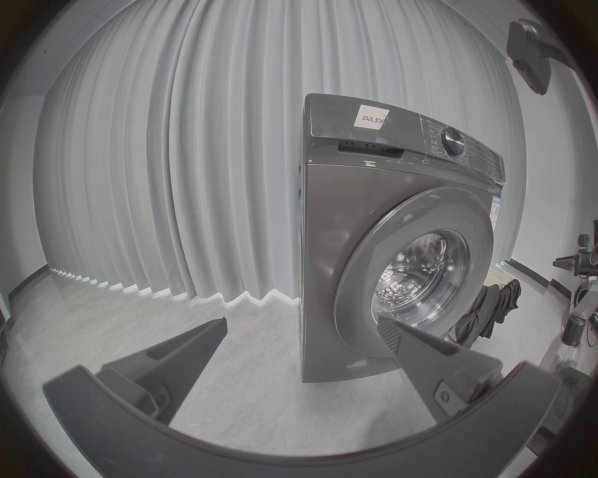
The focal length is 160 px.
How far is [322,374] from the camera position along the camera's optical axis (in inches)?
17.92

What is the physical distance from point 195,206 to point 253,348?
762 mm

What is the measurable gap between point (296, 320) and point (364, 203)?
2.437ft

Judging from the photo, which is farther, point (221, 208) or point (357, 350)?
point (221, 208)

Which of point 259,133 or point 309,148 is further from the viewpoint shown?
point 259,133

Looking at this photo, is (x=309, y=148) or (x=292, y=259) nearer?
(x=309, y=148)

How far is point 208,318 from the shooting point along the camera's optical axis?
0.79 metres

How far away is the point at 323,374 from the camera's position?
18.02 inches

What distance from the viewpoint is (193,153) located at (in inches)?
26.20

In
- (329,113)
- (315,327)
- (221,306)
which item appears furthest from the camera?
(221,306)

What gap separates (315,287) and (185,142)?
895 mm

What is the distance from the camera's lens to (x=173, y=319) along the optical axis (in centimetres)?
73.5

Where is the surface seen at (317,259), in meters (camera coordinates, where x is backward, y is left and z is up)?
(-0.303, -0.036, -0.040)

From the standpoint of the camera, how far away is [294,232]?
810mm

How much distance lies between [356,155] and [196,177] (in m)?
0.79

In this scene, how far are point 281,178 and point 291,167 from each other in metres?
0.07

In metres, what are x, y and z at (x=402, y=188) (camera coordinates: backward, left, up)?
(-0.258, -0.188, 0.091)

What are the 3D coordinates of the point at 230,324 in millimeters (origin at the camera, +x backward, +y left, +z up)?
(-764, 367, -459)

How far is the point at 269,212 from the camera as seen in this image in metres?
0.79

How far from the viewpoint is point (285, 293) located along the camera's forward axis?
943mm

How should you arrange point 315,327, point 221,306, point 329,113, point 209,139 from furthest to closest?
point 221,306 > point 209,139 > point 315,327 > point 329,113

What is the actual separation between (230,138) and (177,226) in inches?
20.69

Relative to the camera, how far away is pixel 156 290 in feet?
2.92
